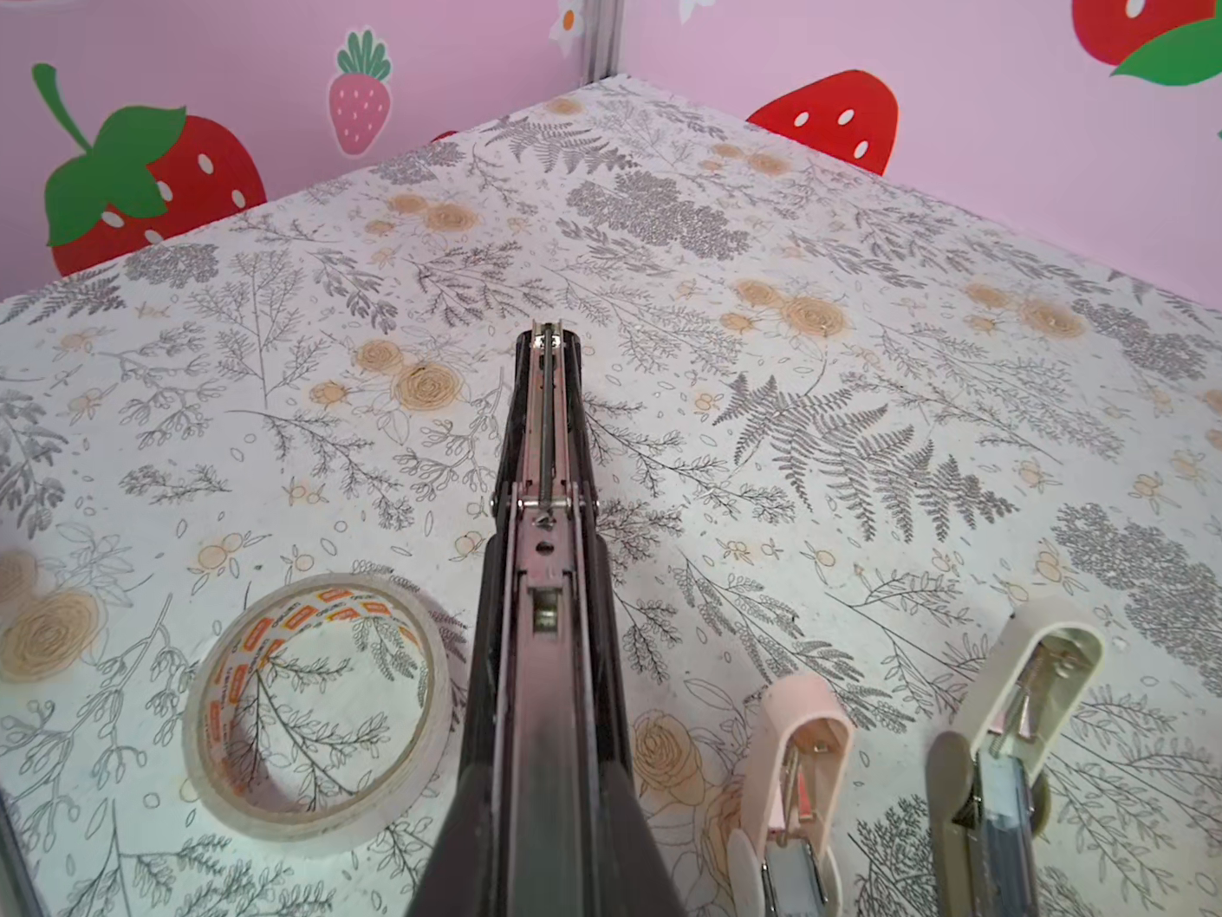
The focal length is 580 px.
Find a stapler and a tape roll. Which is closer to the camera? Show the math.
Stapler: pixel (987, 783), depth ~ 20.0 cm
Tape roll: pixel (334, 617), depth ~ 25.0 cm
Compare the depths: 20.0 < 25.0
Closer to the camera: stapler
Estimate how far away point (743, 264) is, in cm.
43.7
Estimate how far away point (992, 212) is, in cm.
52.3
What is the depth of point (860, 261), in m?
0.449
